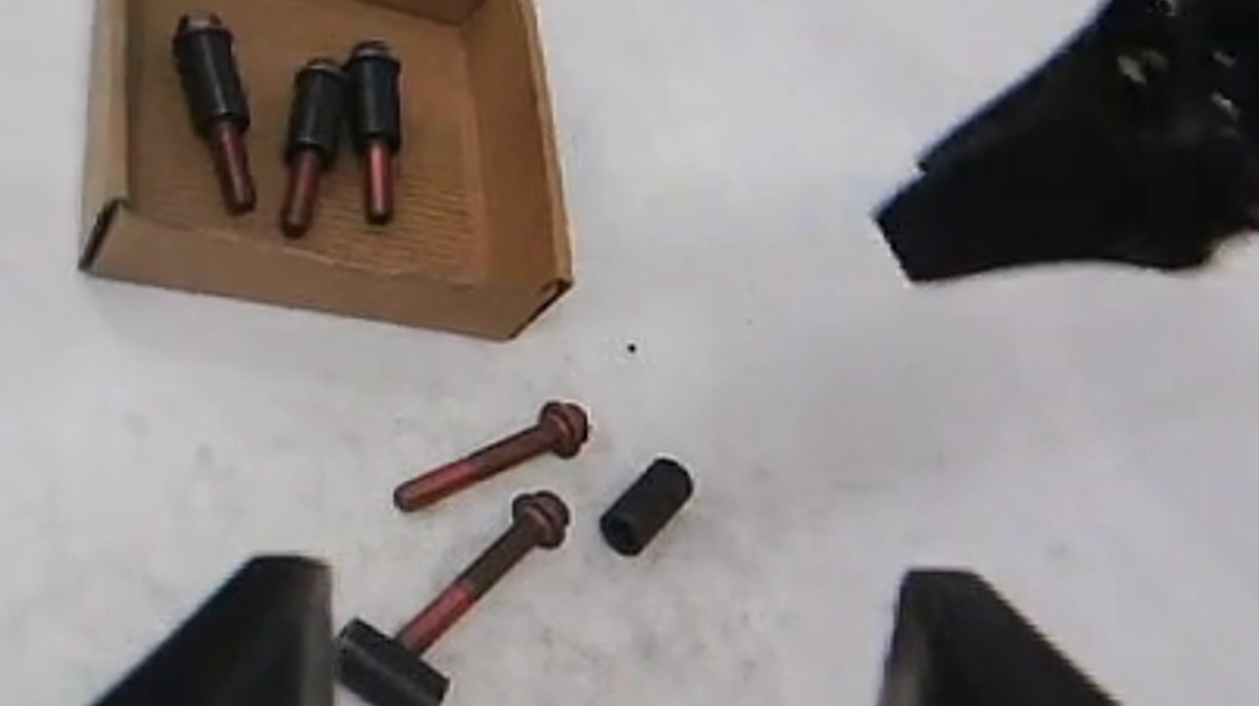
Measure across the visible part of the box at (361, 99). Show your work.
Actual span ≈ 15.7 cm
Edge pixels: (94, 57), (550, 129)
Span in pixels = √((550 − 94)² + (129 − 57)²) = 462 px
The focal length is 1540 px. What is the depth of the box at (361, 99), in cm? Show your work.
Depth = focal length × actual span ÷ span in pixels = 1540 × 15.7 ÷ 462 = 52.3 cm
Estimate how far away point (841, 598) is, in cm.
55.2
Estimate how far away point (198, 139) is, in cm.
52.2
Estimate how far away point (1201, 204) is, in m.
0.323
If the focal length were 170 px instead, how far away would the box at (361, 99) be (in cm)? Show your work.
Depth = focal length × actual span ÷ span in pixels = 170 × 15.7 ÷ 462 = 5.8 cm
